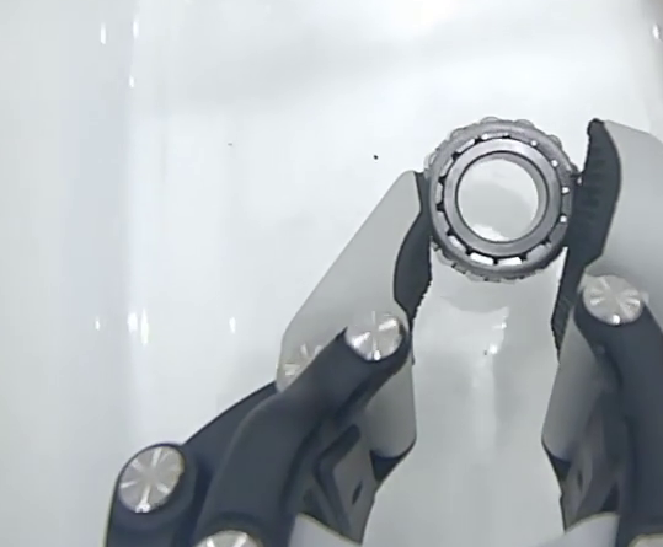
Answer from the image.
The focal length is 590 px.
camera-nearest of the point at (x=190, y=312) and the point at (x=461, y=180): The point at (x=461, y=180).
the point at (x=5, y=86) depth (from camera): 19.3 cm.
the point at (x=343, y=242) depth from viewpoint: 17.9 cm.
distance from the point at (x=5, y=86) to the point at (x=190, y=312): 8.9 cm.
